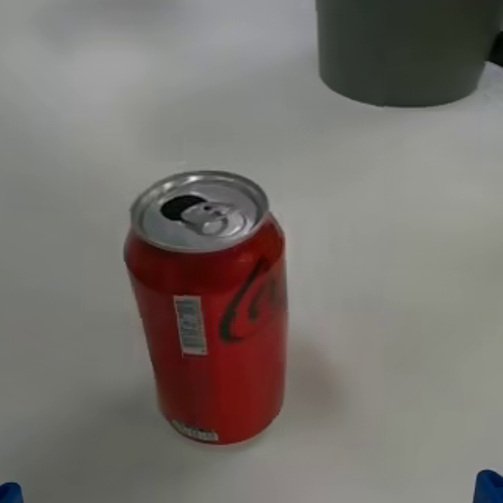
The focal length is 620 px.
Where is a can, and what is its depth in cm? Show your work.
Pixel: (210, 312)
Edge pixels: (138, 310), (287, 305)
Apparent size = √((287 - 138)² + (310 - 305)²) = 149 px
True size ≈ 6.2 cm
Distance from the camera = focal length × true size / apparent size = 620 × 6.2 / 149 = 25.8 cm
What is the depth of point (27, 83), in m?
0.615
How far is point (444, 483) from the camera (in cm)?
29.5
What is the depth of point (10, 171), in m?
0.497
